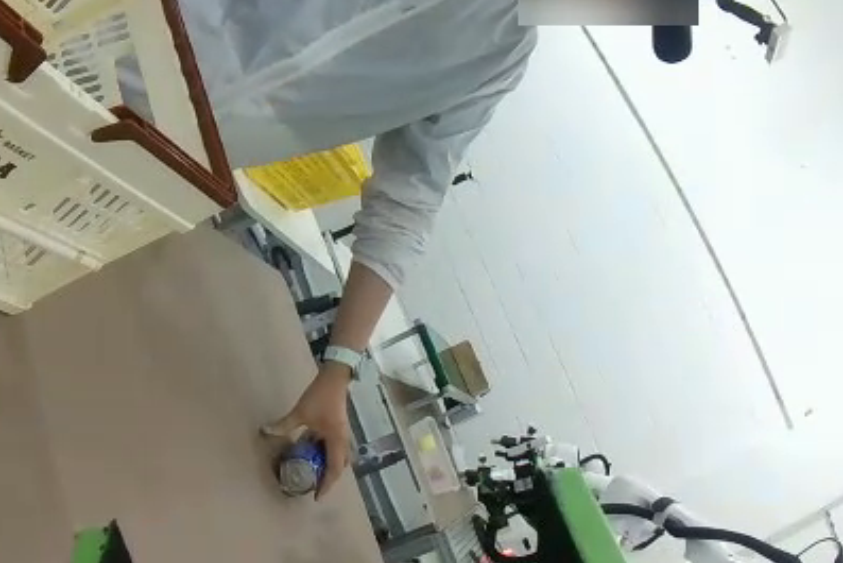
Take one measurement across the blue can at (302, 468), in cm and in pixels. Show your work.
True size ≈ 7.1 cm
Opposite edges: (302, 440), (302, 493)
Size in the image = 493 - 440 = 53 px
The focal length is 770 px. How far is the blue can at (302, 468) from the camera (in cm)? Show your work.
Depth = focal length * true size / size in the image = 770 * 7.1 / 53 = 103.2 cm
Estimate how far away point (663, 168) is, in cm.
423.0
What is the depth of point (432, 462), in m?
2.90
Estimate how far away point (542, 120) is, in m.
4.58
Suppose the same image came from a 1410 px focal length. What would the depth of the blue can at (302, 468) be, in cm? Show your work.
Depth = focal length * true size / size in the image = 1410 * 7.1 / 53 = 188.9 cm
